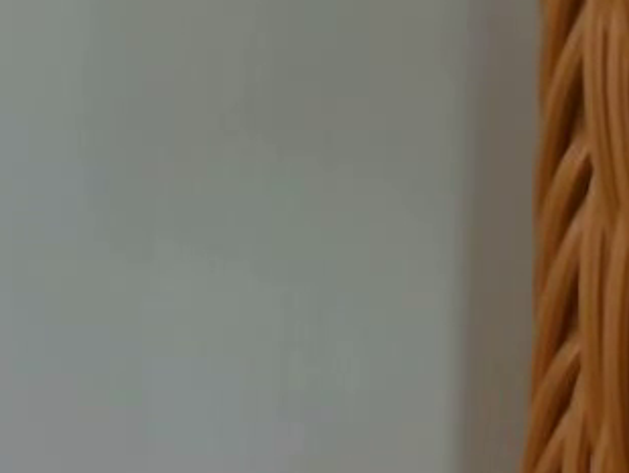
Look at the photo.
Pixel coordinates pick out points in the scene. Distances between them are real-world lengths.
Prompt: What's the as-the-crow-flies distance from the point at (205, 350) to the point at (126, 319)? Reply in plain English.
Response: About 1.7 cm apart.

Prompt: Find the distance between the point at (220, 47) and the point at (11, 126). Reply in plain English.
Response: The distance is about 3.9 cm.

Prompt: Checking: how far is the point at (303, 88) from the point at (53, 169)? Reply in plain English.
Response: It's about 4.8 cm.

Prompt: what is distance of the point at (220, 47) to the camera
Reply in plain English.
Response: Its depth is about 22.1 cm.

Prompt: depth from camera for the point at (191, 340)
Reply in plain English.
Response: Roughly 23.0 cm.

